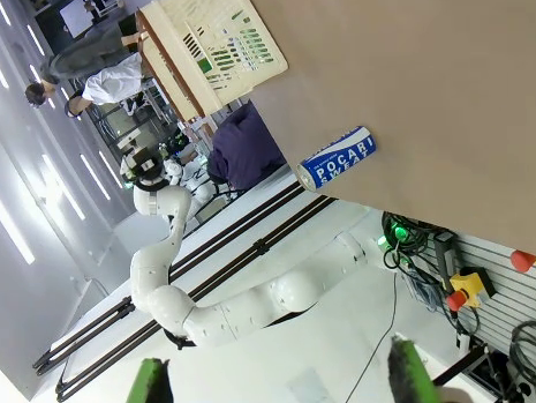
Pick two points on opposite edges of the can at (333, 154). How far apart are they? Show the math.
Physical size ~ 4.7 cm
Edges: (328, 146), (344, 170)
Apparent size = sqrt((344 - 328)**2 + (170 - 146)**2) = 29 px
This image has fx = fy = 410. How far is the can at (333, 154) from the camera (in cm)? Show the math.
Distance = focal length * physical size / apparent size = 410 * 4.7 / 29 = 66.4 cm
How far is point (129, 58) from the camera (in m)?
3.152
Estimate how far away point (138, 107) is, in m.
7.063
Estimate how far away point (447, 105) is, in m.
0.453
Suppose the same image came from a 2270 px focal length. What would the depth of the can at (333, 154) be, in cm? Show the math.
Distance = focal length * physical size / apparent size = 2270 * 4.7 / 29 = 367.9 cm
